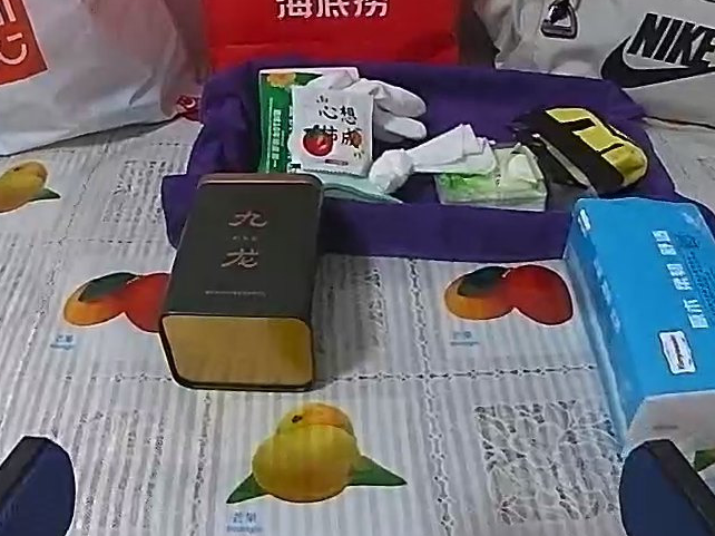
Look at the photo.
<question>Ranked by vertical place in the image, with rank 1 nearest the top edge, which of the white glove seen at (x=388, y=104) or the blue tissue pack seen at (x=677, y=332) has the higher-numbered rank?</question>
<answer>The blue tissue pack</answer>
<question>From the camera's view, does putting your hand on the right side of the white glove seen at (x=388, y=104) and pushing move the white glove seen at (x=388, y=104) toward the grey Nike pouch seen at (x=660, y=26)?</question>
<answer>No</answer>
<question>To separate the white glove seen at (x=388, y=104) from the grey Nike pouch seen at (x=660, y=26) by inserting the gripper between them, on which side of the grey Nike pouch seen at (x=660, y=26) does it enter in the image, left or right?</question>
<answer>Left</answer>
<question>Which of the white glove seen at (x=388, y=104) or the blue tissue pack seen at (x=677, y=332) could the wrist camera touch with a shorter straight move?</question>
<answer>The blue tissue pack</answer>
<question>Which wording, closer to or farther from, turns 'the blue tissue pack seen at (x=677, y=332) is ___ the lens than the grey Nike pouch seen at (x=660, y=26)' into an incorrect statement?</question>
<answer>Farther from</answer>
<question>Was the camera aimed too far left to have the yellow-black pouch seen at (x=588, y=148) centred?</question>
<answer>Yes</answer>
